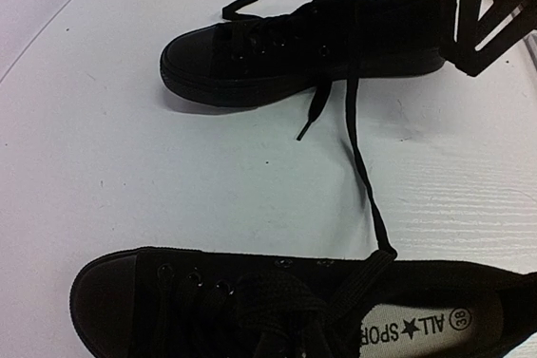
Question: how far is the white insole label at pixel (x=409, y=334) in front of gripper along the direction its pointing
No need to be exact.
Answer: approximately 2cm

Question: how much do i slide the jaws over and up or down so they're lined up on the white insole label at pixel (x=409, y=334)
No need to be exact.
Answer: 6cm to the right; 6cm down

